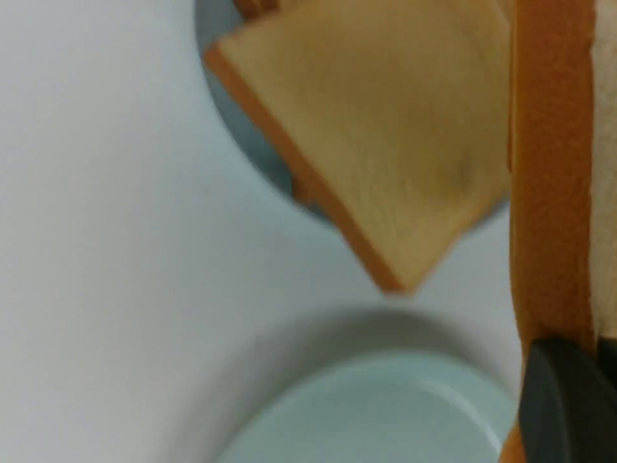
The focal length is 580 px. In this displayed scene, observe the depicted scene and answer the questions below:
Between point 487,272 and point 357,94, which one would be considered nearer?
point 357,94

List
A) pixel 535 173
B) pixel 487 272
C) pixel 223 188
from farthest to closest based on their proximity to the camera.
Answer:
pixel 487 272 > pixel 223 188 > pixel 535 173

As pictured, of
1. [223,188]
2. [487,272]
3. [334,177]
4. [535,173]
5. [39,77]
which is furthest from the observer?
[487,272]

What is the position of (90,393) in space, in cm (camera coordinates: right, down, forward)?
(-8.0, 6.0, 22.0)

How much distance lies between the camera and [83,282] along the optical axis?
0.221m

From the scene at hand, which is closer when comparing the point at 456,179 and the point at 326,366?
the point at 456,179

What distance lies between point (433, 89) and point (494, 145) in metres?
0.032

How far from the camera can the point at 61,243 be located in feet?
0.718

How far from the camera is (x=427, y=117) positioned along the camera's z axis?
0.685 feet

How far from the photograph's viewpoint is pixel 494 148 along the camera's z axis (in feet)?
0.712

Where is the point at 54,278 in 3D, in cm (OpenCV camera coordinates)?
(-9.1, 1.7, 21.8)

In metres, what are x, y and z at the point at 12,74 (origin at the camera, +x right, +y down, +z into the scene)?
(-0.104, -0.056, 0.215)

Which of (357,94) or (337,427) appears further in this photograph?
(337,427)

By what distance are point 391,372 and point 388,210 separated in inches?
3.86

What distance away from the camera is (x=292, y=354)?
0.827ft

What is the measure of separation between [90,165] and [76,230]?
0.025 metres

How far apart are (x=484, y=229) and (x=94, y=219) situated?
18.8cm

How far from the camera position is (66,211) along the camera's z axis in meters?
0.220

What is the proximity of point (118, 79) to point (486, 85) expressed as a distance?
0.140 metres

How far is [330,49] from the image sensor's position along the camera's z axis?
0.204m

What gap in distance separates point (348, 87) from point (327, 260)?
87 millimetres

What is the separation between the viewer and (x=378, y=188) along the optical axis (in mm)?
201

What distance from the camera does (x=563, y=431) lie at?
85 mm
